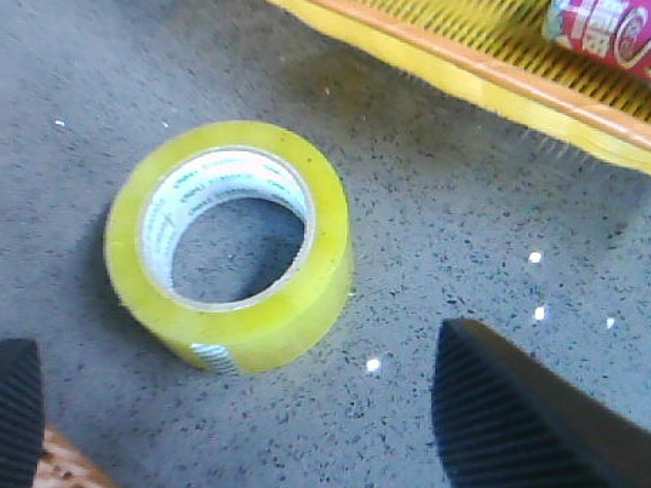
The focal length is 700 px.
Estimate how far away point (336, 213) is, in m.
0.31
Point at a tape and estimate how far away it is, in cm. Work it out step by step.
Pixel: (217, 163)
Endpoints: (216, 123), (239, 371)
Apparent size = √((239 − 216)² + (371 − 123)²) = 249 px
Physical size ≈ 11.9 cm
Distance = focal length × physical size ÷ apparent size = 700 × 11.9 ÷ 249 = 33.5 cm
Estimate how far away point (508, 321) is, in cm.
31.5
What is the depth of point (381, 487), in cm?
29.3
